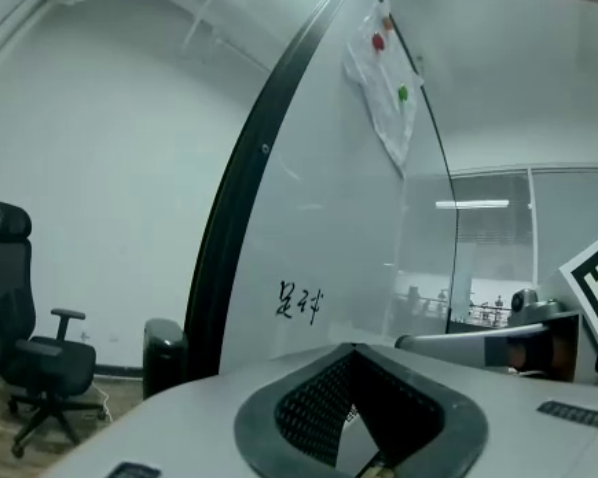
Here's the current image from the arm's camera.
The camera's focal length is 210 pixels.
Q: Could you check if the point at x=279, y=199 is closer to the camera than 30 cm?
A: yes
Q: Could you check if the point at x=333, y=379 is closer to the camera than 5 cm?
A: no
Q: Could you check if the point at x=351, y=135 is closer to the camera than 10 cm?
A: no
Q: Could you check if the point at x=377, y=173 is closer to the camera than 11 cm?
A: no
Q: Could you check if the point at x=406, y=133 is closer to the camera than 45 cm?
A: yes
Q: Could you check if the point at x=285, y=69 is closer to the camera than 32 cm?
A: yes
